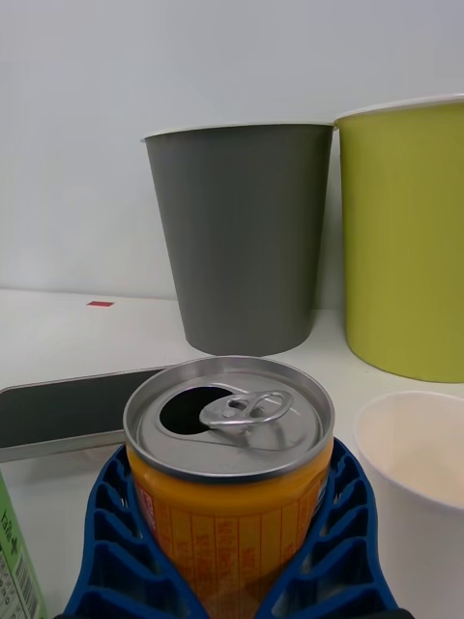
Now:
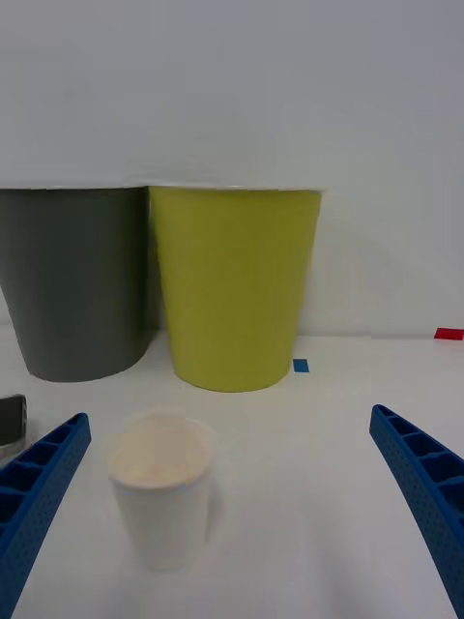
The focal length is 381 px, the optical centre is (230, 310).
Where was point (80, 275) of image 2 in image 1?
[258, 231]
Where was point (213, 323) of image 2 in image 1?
[425, 290]
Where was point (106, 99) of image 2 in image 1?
[279, 40]
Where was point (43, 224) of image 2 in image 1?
[224, 170]
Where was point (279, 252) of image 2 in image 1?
out of view
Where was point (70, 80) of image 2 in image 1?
[239, 26]
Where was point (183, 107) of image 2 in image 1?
[371, 34]
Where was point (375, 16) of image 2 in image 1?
out of view
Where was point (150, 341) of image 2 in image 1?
[314, 321]
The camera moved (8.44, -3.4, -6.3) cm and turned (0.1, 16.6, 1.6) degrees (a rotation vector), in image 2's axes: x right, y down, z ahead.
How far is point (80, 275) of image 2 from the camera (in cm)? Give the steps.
Match in image 1: (258, 231)
Lens distortion: small
Without the rotation = (258, 231) rotated by (-0.1, -16.6, -1.6) degrees = (144, 231)
Disparity in x = 144 - 80 = 64 px
Pixels from centre = 144 - 230 = -86 px
Depth = (focal length * move right - pixels from centre * move ahead) / disparity = (381 * 8.44 - (-86) * (-6.3)) / 64 = (3215.64 - 541.8) / 64 = 2673.84 / 64 = 41.8 cm
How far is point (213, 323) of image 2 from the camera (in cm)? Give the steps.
Match in image 1: (425, 290)
Lens distortion: small
Without the rotation = (425, 290) rotated by (-0.1, -16.6, -1.6) degrees = (300, 289)
Disparity in x = 300 - 213 = 87 px
Pixels from centre = 300 - 230 = 70 px
Depth = (focal length * move right - pixels from centre * move ahead) / disparity = (381 * 8.44 - 70 * (-6.3)) / 87 = (3215.64 - (-441)) / 87 = 3656.64 / 87 = 42.0 cm
